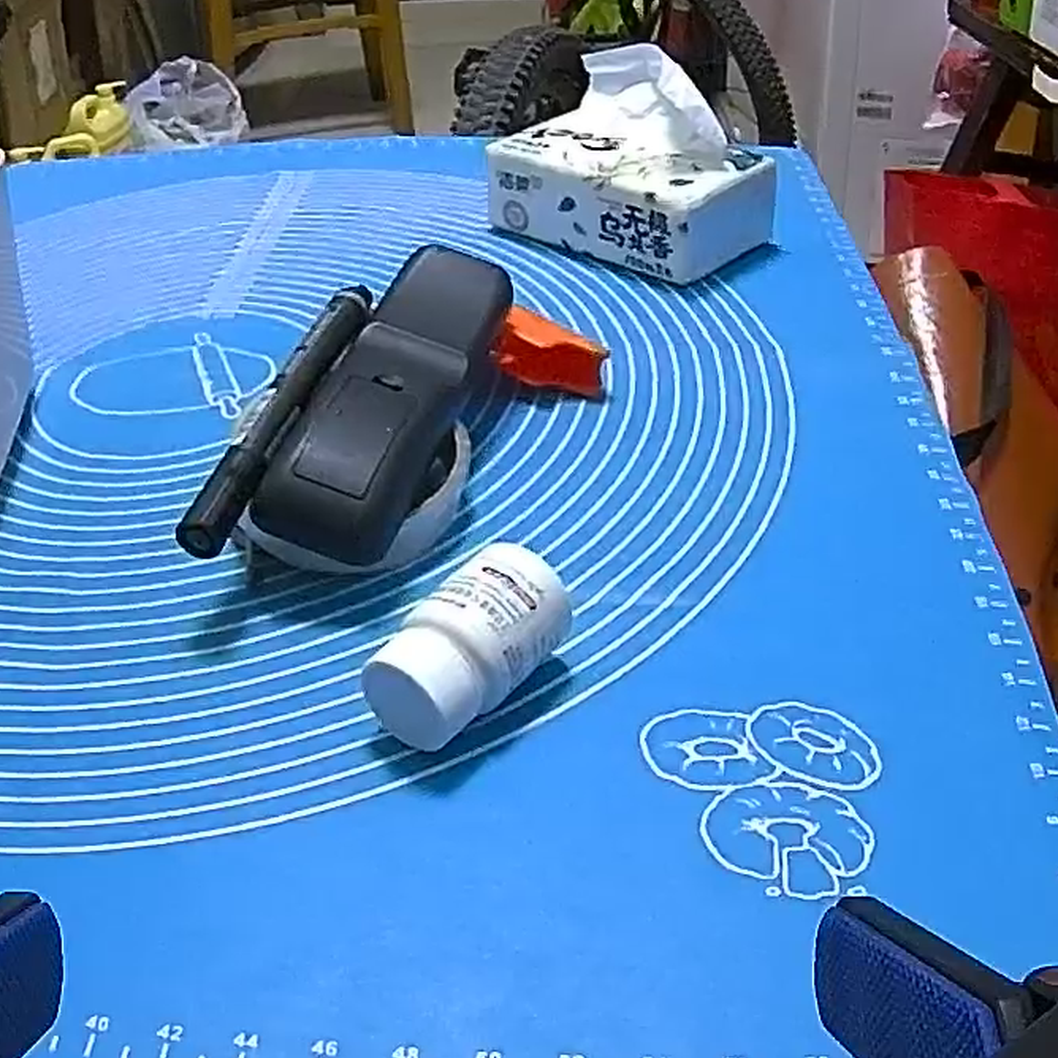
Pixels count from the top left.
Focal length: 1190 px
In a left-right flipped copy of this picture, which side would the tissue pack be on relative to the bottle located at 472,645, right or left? left
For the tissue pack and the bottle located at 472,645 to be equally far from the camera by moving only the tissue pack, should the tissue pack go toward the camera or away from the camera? toward the camera
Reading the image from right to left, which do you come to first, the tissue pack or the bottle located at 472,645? the tissue pack
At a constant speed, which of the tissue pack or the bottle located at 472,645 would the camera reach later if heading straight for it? the tissue pack
